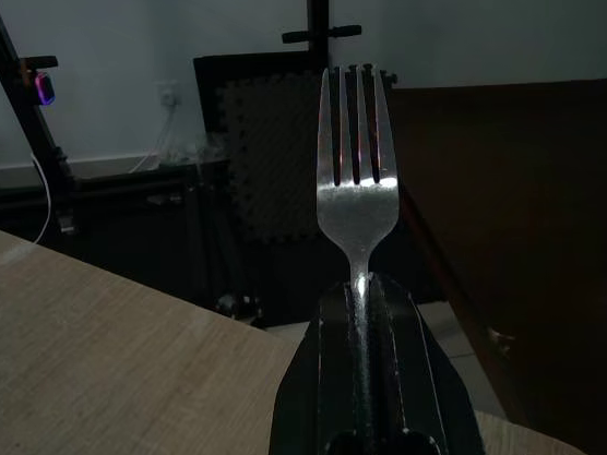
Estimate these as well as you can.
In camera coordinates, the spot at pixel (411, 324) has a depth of 8.2 cm.
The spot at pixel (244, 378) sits 28.4 cm from the camera.
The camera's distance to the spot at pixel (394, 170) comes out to 12.0 cm.
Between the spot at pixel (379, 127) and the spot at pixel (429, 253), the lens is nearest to the spot at pixel (379, 127).
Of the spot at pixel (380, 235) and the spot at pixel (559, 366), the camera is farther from the spot at pixel (559, 366).
